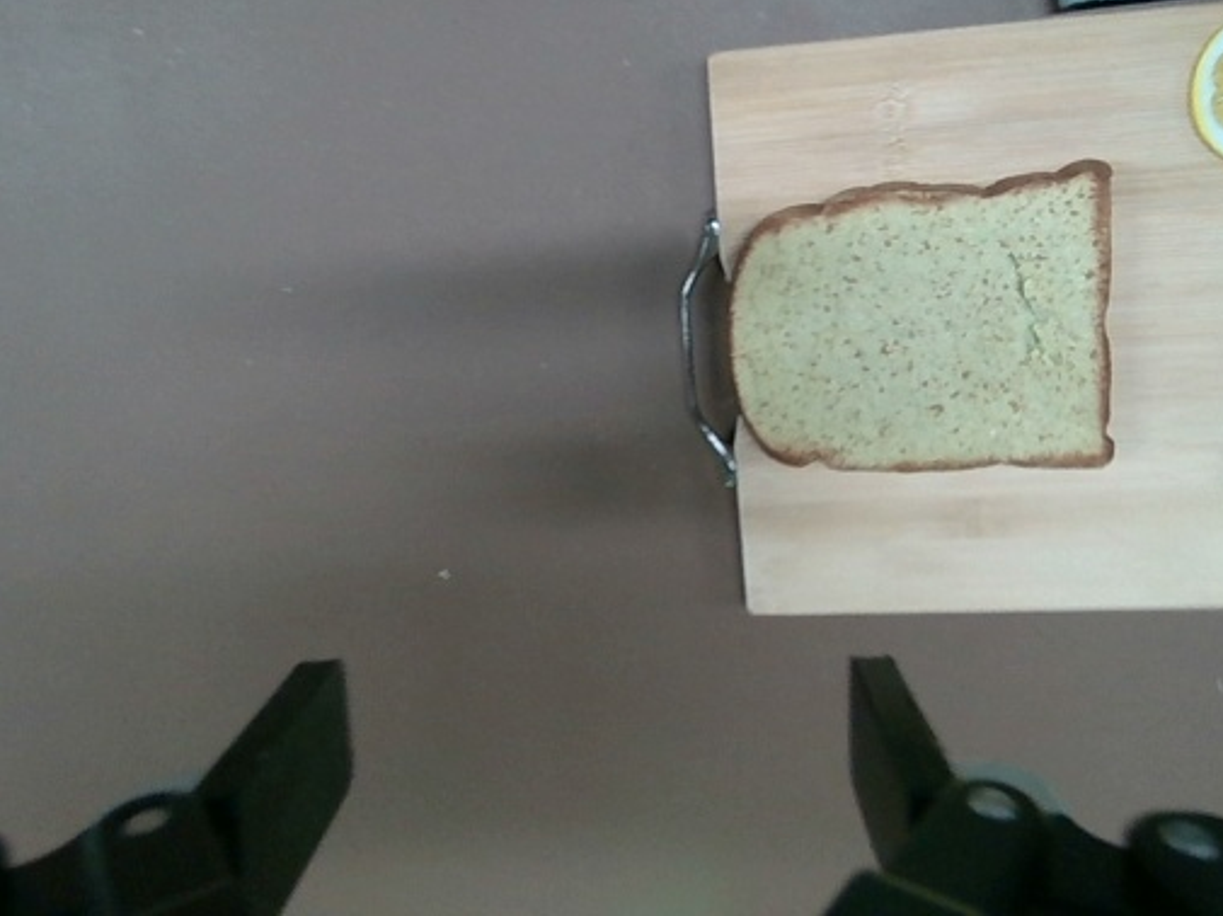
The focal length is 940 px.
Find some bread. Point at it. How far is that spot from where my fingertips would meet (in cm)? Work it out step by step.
Where the fingertips would meet: pixel (599, 679), depth ≈ 16.4 cm
Bread: pixel (911, 323), depth ≈ 35.5 cm
Forward = object depth − fingertip depth = 35.5 − 16.4 = 19.1 cm
Right of the fingertips ≈ 10.6 cm
Down from the fingertips ≈ -6.5 cm
Total distance = √(forward² + right² + down²) = √(19.1² + 10.6² + (-6.5)²) = 22.8 cm
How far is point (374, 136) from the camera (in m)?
0.392
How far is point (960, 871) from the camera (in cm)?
9.4
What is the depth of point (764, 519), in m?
0.399
